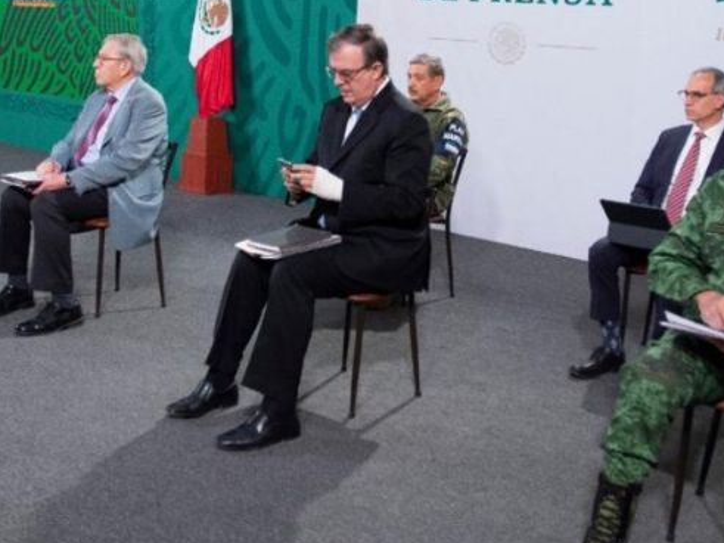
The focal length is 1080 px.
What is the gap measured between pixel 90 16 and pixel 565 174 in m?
4.78

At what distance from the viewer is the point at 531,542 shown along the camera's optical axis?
8.70 ft

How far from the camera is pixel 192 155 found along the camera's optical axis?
757 cm

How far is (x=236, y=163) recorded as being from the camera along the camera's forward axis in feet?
25.7

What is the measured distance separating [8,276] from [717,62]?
3.52 m

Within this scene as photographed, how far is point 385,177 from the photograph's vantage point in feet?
10.6

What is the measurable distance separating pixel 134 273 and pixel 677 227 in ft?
9.98

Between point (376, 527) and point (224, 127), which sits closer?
point (376, 527)

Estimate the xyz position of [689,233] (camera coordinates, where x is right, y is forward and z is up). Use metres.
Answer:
(0.77, 2.61, 0.09)

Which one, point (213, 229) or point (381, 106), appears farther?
point (213, 229)

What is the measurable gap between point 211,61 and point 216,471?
16.9ft

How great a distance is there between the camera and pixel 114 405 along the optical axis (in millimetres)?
3356

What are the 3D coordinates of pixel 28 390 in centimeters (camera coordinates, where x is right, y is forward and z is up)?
(-108, 343, -38)

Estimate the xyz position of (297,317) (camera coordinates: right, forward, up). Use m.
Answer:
(-0.19, 3.09, -0.13)

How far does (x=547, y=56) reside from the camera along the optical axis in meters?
5.99

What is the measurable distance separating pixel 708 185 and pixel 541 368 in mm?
1556

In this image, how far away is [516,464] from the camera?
10.3 ft

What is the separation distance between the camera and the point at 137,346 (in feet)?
13.0

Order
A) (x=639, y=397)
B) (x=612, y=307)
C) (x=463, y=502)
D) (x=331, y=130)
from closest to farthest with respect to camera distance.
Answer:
1. (x=639, y=397)
2. (x=463, y=502)
3. (x=331, y=130)
4. (x=612, y=307)

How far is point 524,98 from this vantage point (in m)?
6.10

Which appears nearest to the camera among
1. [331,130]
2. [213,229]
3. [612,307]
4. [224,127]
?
[331,130]

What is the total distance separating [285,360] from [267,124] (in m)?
4.75

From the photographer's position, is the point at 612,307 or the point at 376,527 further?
the point at 612,307
